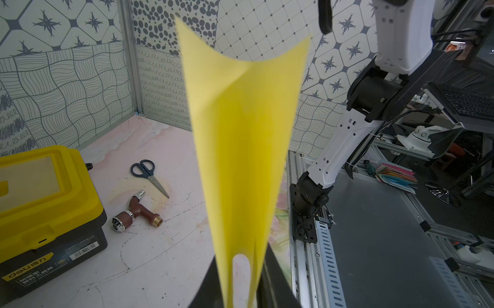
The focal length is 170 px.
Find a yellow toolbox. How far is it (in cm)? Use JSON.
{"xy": [52, 212], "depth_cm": 25.8}
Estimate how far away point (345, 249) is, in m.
0.510
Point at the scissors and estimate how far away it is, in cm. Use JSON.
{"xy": [146, 174], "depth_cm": 54.6}
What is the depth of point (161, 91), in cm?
79.0
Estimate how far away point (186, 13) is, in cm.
60.8
